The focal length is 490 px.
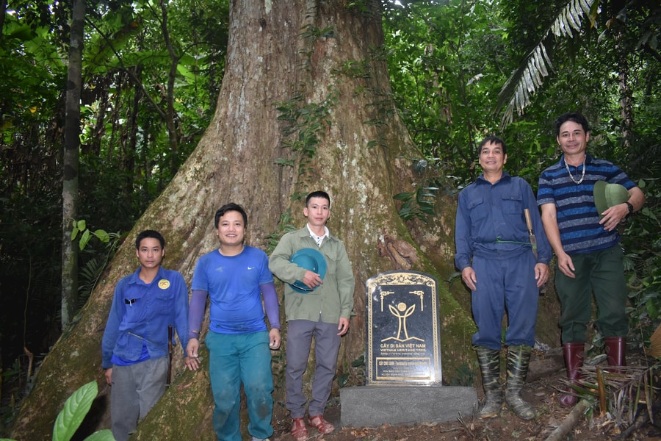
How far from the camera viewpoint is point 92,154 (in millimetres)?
10617

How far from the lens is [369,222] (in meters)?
5.18

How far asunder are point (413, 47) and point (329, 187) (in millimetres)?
4628

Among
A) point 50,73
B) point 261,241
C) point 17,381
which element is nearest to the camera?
point 261,241

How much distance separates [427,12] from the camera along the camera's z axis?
9344mm

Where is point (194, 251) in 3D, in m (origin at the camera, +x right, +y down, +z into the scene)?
(-1.48, 0.34, 5.35)

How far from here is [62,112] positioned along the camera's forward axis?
32.0ft

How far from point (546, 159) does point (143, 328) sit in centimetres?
736

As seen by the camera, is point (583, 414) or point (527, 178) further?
point (527, 178)

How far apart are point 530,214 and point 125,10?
8.03 m

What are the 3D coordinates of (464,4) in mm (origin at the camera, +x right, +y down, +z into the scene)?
(2535, -4091, 9297)

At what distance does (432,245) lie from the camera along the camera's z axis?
5.69 meters

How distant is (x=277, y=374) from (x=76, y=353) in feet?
6.82

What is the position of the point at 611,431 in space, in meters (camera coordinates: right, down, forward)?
(1.90, 1.43, 3.32)

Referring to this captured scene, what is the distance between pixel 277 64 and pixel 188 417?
4157 mm

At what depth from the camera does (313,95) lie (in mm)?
5762

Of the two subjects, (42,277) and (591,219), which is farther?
(42,277)

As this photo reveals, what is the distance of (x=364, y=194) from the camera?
17.5 ft

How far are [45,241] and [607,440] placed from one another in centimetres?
916

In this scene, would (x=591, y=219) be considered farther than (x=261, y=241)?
No

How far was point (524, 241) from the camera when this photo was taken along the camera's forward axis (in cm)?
404

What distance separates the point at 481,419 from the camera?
3.91 meters

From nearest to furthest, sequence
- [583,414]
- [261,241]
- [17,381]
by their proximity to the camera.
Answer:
1. [583,414]
2. [261,241]
3. [17,381]
